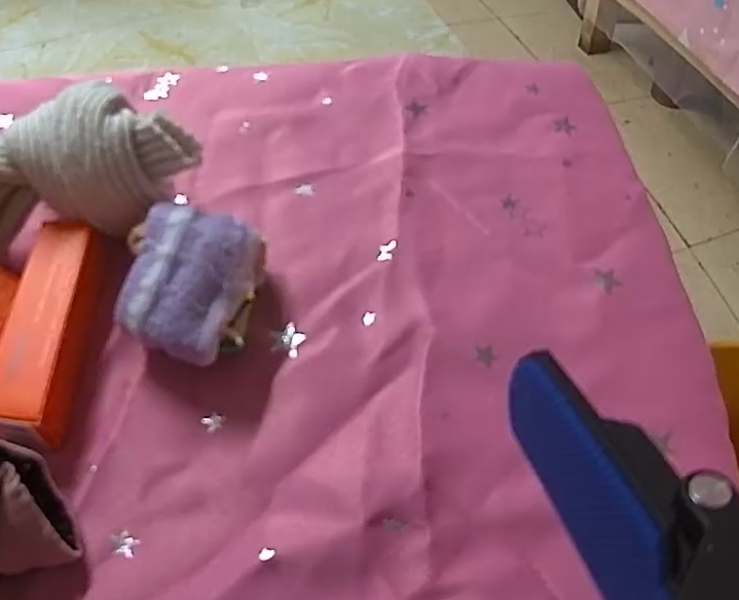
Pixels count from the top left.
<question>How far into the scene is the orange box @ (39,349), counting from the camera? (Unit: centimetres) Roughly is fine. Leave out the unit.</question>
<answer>19</answer>
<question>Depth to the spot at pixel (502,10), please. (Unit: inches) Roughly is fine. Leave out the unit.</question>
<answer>74</answer>
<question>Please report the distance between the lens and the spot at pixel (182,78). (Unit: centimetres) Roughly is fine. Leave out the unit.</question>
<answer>33</answer>
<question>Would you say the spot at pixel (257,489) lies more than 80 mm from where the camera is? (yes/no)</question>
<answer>yes</answer>
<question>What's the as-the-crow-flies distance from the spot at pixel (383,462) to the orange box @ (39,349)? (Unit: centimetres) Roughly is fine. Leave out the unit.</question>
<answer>12</answer>
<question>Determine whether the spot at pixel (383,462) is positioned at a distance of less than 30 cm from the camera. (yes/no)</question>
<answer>yes</answer>
